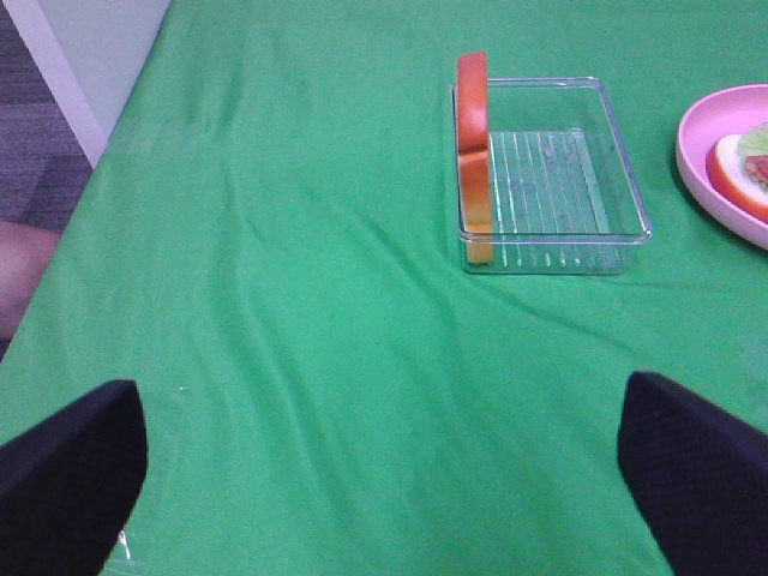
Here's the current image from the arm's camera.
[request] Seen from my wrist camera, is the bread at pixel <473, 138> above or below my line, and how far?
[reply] Approximately 0.011 m up.
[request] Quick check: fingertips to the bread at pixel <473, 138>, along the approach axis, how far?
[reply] About 0.284 m.
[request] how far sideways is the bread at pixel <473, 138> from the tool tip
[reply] Roughly 0.063 m right for the bread at pixel <473, 138>.
